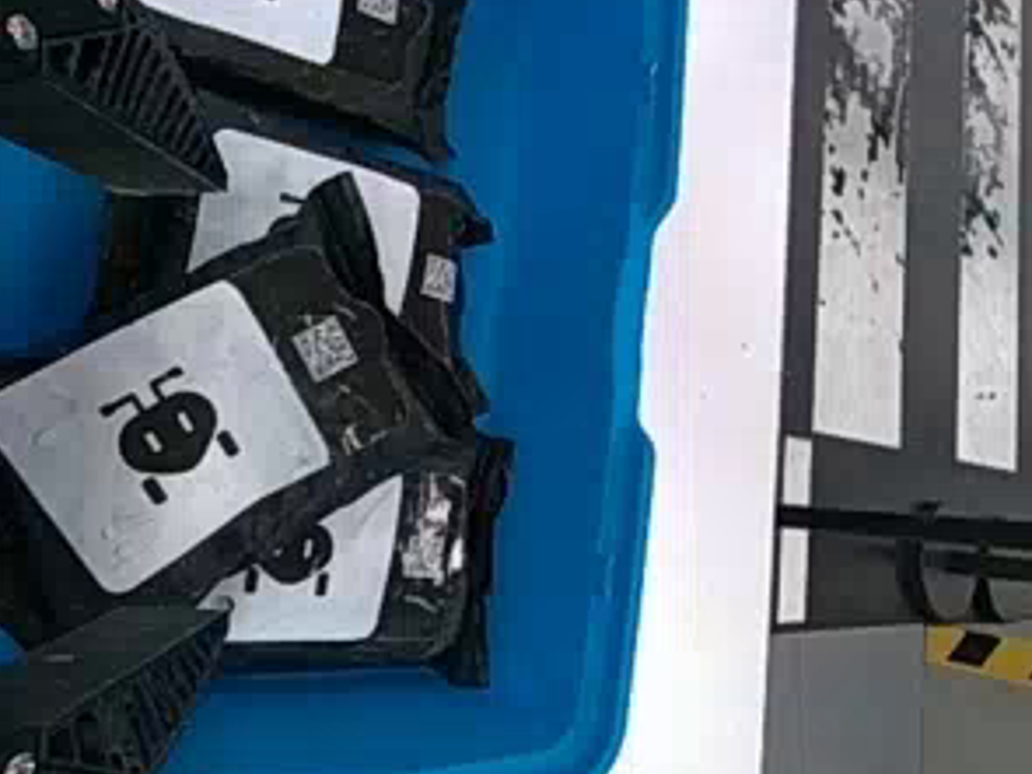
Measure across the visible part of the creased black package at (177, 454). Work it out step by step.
Real span ≈ 7.0 cm
Edge pixels: (114, 315), (231, 573)
Span in the image = √((231 - 114)² + (573 - 315)²) = 283 px
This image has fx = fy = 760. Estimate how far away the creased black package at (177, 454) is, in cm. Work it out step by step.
Distance = focal length · real span / span in the image = 760 · 7.0 / 283 = 18.8 cm
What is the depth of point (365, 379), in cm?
21.4
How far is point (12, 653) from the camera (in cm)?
21.6
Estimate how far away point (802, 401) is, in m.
1.739
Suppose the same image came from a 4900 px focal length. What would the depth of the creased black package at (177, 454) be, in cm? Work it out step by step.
Distance = focal length · real span / span in the image = 4900 · 7.0 / 283 = 121.2 cm
